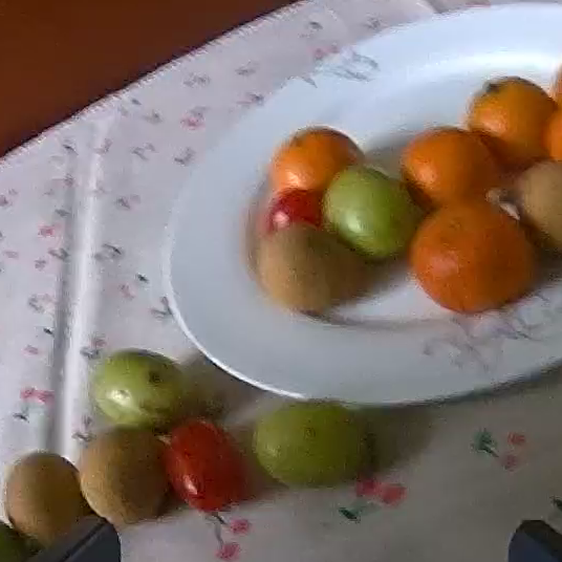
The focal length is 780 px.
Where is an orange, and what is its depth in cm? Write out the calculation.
Position in the image: (471, 252)
Endpoints: (415, 275), (527, 237)
Size in pixels = √((527 − 415)² + (275 − 237)²) = 118 px
True size ≈ 3.3 cm
Distance from the camera = focal length × true size ÷ size in pixels = 780 × 3.3 ÷ 118 = 21.8 cm
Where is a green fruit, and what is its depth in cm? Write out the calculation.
Position in the image: (308, 440)
Endpoints: (254, 445), (370, 440)
Size in pixels = √((370 − 254)² + (445 − 440)²) = 116 px
True size ≈ 3.0 cm
Distance from the camera = focal length × true size ÷ size in pixels = 780 × 3.0 ÷ 116 = 20.2 cm
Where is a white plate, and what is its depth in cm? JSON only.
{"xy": [389, 346], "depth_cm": 21.7}
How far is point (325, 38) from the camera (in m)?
0.383
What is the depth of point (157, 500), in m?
0.219
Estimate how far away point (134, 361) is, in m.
0.236
